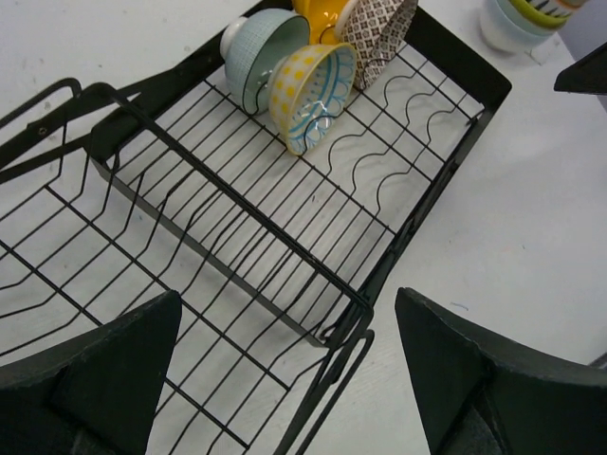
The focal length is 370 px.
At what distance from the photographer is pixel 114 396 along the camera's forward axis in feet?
0.306

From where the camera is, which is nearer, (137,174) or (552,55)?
(137,174)

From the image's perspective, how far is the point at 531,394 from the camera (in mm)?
60

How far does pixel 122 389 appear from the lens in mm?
98

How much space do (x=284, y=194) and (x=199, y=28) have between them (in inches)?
9.28

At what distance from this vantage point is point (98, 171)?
1.112 ft

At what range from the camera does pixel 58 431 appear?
0.072 metres

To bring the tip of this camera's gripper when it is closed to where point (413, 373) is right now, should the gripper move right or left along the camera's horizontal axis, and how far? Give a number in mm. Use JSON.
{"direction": "right", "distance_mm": 43}

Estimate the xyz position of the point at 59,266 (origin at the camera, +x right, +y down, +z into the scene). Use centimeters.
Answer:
(-22.8, 3.3, 33.2)

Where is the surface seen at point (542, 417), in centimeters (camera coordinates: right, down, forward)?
(3.7, 2.9, 5.8)

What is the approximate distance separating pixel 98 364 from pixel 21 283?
311 millimetres

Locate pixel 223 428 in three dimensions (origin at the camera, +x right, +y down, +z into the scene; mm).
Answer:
(-62, 143, 265)

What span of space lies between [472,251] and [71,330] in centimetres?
44.0

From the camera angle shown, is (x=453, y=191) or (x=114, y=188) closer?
(x=114, y=188)

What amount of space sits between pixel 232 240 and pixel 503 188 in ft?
1.224

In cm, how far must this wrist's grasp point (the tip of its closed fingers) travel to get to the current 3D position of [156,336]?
5.1

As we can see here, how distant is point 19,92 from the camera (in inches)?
14.48

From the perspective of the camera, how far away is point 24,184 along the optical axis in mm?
344

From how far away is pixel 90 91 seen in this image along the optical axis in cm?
25.7

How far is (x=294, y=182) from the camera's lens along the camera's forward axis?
415 millimetres

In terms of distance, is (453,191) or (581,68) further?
(453,191)

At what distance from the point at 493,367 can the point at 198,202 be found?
0.346 meters

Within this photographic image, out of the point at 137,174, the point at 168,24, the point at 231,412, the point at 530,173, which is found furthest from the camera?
the point at 530,173

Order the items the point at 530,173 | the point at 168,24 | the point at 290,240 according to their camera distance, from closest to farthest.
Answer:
1. the point at 290,240
2. the point at 168,24
3. the point at 530,173

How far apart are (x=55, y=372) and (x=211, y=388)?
292 mm

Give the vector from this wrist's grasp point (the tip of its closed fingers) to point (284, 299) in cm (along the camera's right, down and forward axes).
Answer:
(-1.8, 4.5, 23.0)

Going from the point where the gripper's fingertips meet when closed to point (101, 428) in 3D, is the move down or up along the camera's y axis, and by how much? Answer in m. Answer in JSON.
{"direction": "down", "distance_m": 0.023}
